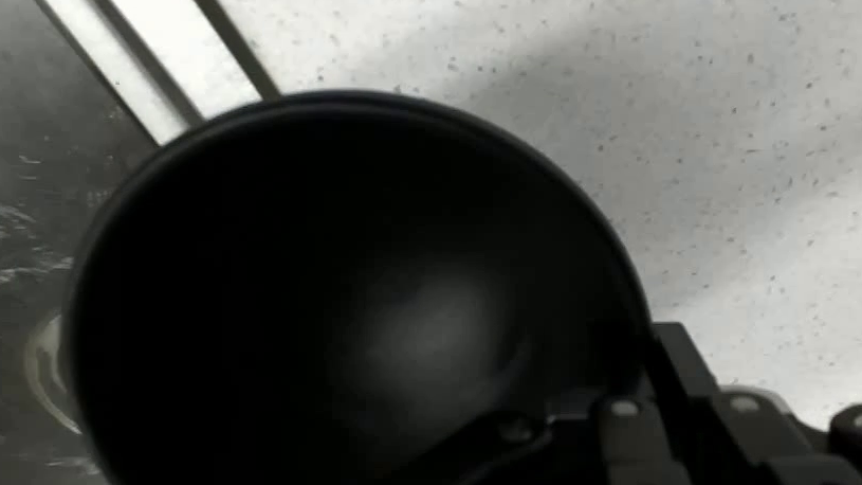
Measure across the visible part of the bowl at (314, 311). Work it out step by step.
True size ≈ 11.4 cm
Edge pixels: (78, 418), (569, 179)
Size in the image = √((569 − 78)² + (418 − 179)²) = 546 px
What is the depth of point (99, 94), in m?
0.39
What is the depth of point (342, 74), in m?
0.28
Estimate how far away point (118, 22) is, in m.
0.26
